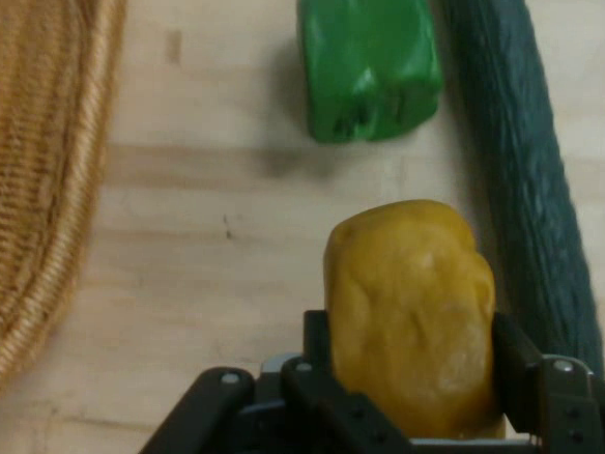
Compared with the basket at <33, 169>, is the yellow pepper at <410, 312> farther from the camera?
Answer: no
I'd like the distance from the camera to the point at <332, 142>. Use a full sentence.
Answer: The estimated depth of the point at <332, 142> from the camera is 302 millimeters.
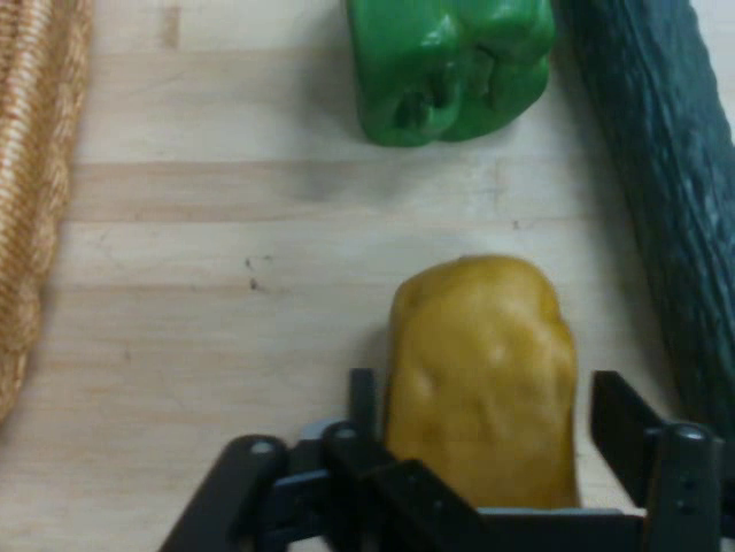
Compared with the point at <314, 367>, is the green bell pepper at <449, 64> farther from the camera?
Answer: no
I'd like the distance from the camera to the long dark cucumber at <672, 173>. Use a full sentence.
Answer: The estimated depth of the long dark cucumber at <672, 173> from the camera is 203 millimeters.
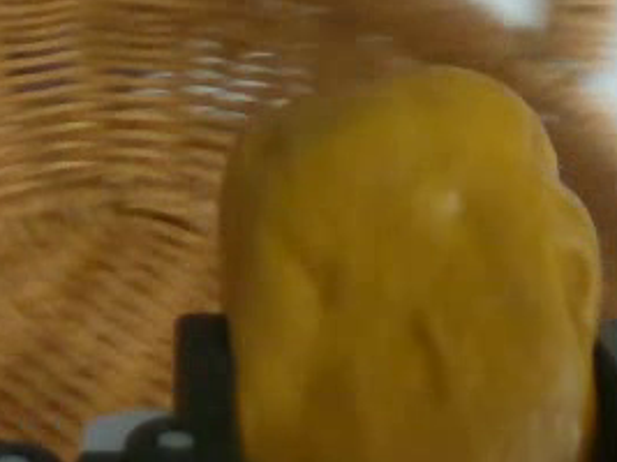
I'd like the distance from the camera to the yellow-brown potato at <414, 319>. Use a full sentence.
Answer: The estimated depth of the yellow-brown potato at <414, 319> from the camera is 157 millimeters.
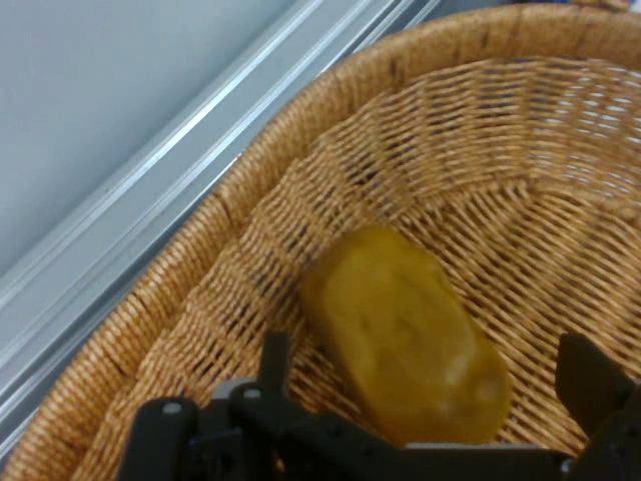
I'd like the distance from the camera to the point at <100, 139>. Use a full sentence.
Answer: The estimated depth of the point at <100, 139> from the camera is 359 millimeters.
